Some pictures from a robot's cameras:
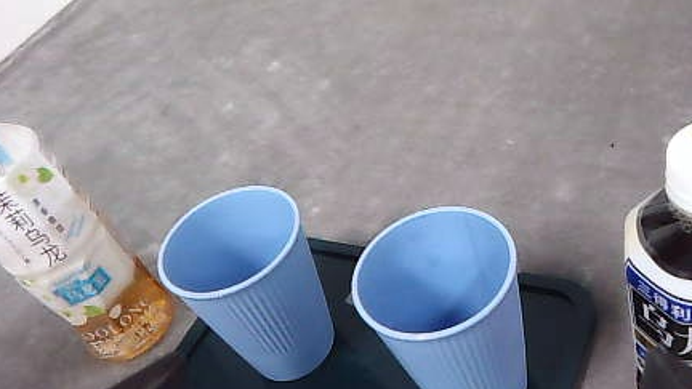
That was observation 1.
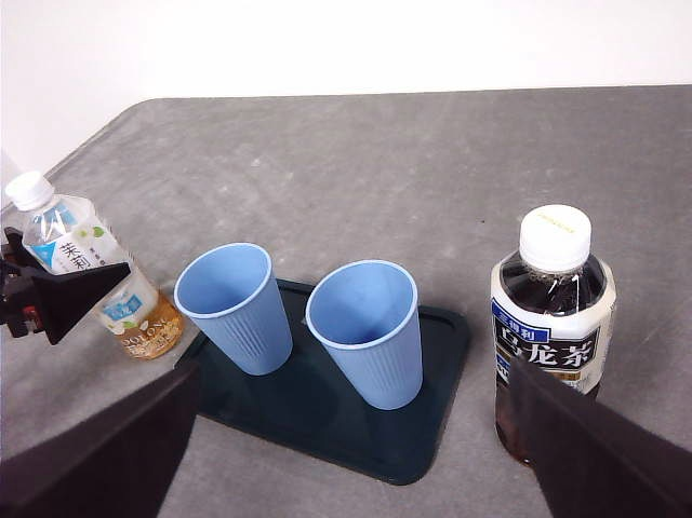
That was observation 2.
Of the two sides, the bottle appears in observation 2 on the left.
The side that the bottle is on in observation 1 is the left.
